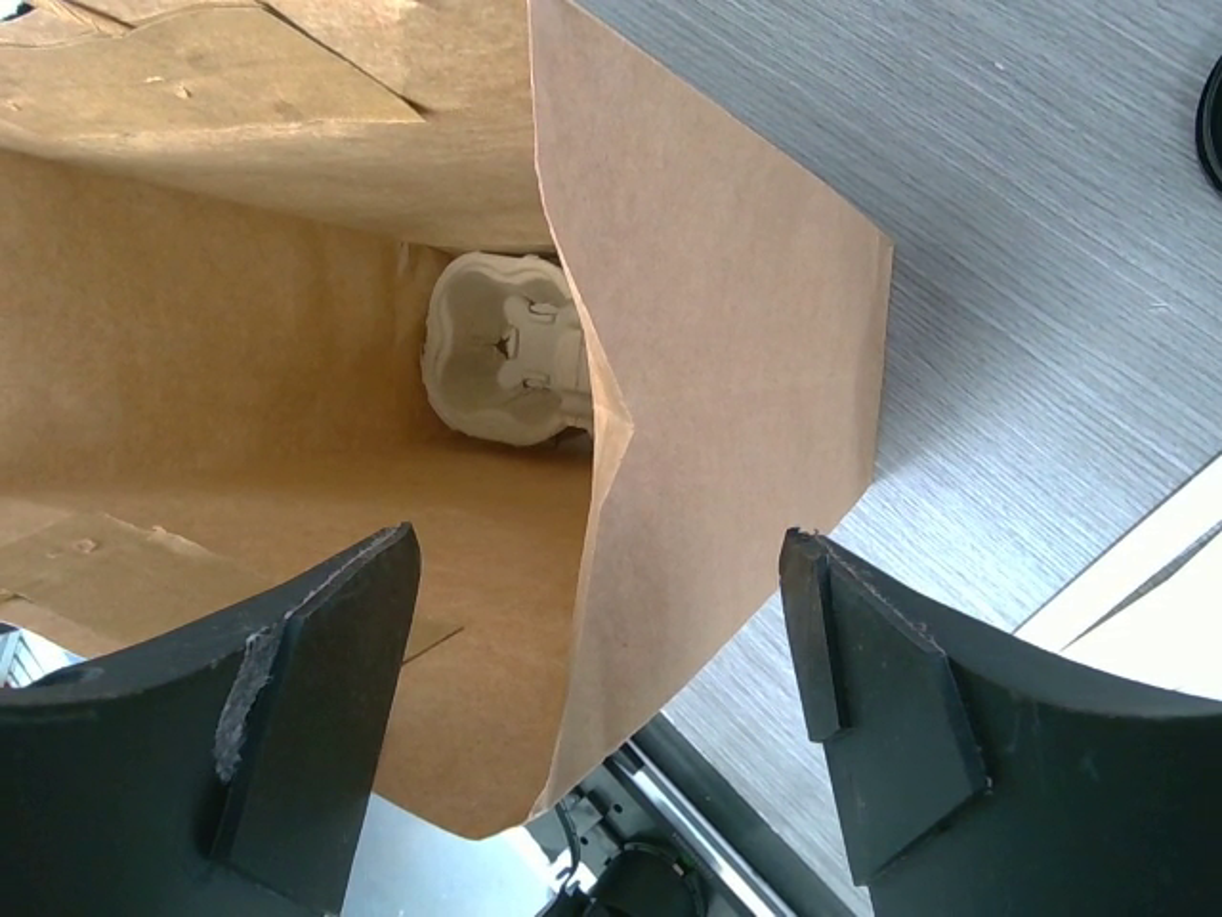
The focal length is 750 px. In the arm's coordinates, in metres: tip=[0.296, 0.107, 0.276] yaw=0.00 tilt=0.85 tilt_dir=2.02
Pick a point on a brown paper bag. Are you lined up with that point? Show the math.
Brown paper bag: at (214, 300)
Going straight down, the gripper lands at: (836, 433)
Gap right in the picture ≈ -0.249 m
Gap up in the picture ≈ 0.063 m
Picture right, in the arm's axes = (cos(yaw), sin(yaw)) = (cos(0.00), sin(0.00)) = (1.000, 0.000)
Picture up, in the arm's axes = (-sin(yaw), cos(yaw)) = (0.000, 1.000)
Move = gap right * picture right + gap up * picture up = -0.249 * (1.000, 0.000) + 0.063 * (0.000, 1.000) = (-0.249, 0.063) m
Goal = tip + move = (0.296, 0.107) + (-0.249, 0.063) = (0.047, 0.170) m
Length of the move = sqrt((-0.249)^2 + 0.063^2) = 0.257 m
Lined up (within 0.02 m)? 0.257 >= 0.02, so no
